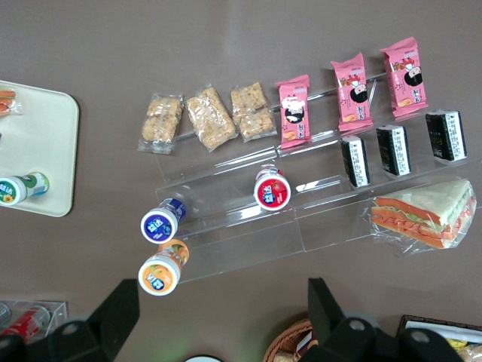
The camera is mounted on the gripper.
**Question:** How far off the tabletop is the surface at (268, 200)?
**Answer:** 0.167 m

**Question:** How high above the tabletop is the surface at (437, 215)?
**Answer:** 0.247 m

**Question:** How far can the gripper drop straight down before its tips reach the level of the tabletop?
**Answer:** 0.450 m

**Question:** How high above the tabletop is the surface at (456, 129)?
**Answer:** 0.141 m

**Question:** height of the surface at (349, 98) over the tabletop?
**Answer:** 0.065 m

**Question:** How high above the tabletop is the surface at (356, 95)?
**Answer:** 0.066 m

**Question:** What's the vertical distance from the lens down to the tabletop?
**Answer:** 0.590 m

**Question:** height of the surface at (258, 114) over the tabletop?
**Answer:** 0.042 m

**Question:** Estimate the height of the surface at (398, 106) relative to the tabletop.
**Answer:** 0.062 m

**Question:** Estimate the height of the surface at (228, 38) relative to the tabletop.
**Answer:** 0.000 m

